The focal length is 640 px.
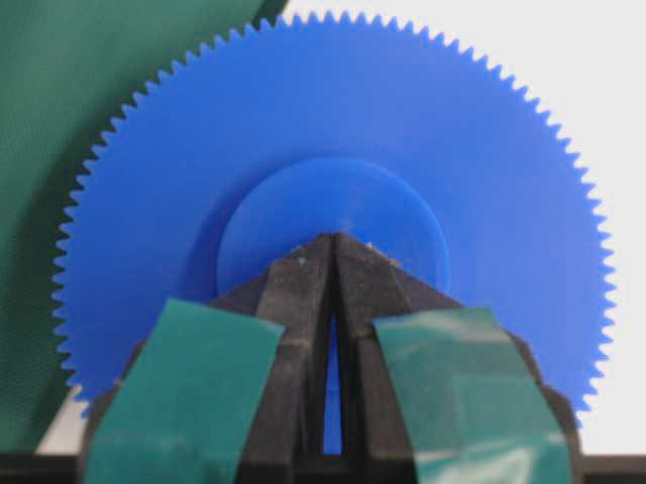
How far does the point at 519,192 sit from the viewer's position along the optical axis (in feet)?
0.474

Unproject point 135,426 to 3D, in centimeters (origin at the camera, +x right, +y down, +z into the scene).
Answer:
(-1.9, 2.0, 6.8)

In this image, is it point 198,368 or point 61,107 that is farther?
point 61,107

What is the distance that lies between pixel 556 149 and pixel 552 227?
0.017 metres

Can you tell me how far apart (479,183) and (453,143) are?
11 millimetres

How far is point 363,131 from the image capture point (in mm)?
144

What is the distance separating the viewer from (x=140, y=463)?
2.55 inches

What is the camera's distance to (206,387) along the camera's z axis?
0.242ft

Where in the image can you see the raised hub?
(334, 227)

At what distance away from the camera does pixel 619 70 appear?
14.7 centimetres

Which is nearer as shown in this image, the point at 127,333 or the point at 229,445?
the point at 229,445

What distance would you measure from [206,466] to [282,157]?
0.295ft

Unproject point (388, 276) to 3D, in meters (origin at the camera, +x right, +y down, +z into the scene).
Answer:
(0.014, 0.007, 0.116)

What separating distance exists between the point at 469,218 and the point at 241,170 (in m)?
0.052

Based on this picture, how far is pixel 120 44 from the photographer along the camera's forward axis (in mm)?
136

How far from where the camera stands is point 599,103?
0.148 m

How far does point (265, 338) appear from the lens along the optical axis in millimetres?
83
